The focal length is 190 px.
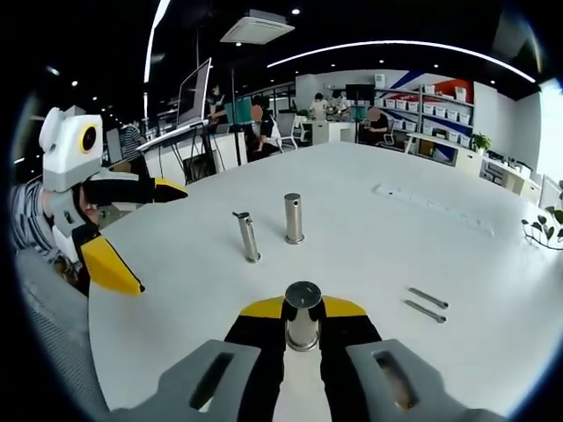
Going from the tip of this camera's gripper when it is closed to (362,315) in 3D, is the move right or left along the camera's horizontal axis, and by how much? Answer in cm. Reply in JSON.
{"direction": "right", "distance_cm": 3.0}

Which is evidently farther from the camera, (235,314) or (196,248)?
(196,248)

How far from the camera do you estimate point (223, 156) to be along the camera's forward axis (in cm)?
185.6

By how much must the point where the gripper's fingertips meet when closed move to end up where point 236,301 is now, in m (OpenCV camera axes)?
(-0.061, 0.025, 0.040)

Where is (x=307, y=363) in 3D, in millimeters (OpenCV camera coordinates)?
(11, 116, 111)

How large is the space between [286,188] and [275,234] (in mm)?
167

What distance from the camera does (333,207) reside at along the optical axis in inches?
12.80

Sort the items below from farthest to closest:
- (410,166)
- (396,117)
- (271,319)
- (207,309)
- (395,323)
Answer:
1. (396,117)
2. (410,166)
3. (207,309)
4. (395,323)
5. (271,319)

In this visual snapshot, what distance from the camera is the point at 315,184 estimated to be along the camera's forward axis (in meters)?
0.422

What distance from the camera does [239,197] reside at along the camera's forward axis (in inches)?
14.90

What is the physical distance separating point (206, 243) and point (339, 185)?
0.303 m

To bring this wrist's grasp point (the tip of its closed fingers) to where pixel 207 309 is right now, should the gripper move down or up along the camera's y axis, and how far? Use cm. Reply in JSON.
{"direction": "down", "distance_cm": 3.4}

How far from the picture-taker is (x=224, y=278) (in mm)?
193

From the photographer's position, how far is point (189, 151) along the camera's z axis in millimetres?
1650

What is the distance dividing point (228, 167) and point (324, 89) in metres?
4.714

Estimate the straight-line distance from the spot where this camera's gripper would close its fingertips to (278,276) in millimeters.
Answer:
73

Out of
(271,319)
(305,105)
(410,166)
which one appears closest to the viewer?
(271,319)

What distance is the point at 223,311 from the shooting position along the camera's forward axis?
155mm

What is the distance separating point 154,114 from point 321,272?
16.557ft

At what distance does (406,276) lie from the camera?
0.577 ft

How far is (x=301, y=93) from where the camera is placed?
511.6cm

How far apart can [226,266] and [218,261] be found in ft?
0.054

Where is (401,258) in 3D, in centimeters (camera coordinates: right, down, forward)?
(13.6, 5.5, 20.1)

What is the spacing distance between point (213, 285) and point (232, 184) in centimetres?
31.8

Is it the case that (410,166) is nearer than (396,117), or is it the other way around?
(410,166)

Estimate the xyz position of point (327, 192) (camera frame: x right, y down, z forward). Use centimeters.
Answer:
(7.2, -4.8, 38.1)

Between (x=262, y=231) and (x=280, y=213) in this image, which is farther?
(x=280, y=213)
